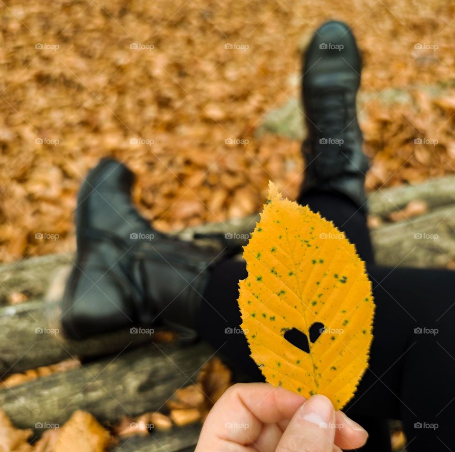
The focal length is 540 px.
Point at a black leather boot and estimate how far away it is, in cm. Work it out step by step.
Position in the image: (333, 115)
Opposite edges: (329, 22), (339, 192)
Span in pixels = sqrt((339 - 329)**2 + (192 - 22)**2) = 170 px
Real span ~ 27.0 cm
Depth = focal length * real span / span in pixels = 540 * 27.0 / 170 = 85.8 cm
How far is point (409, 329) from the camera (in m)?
0.501
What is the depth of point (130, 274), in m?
0.672
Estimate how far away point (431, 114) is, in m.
0.944
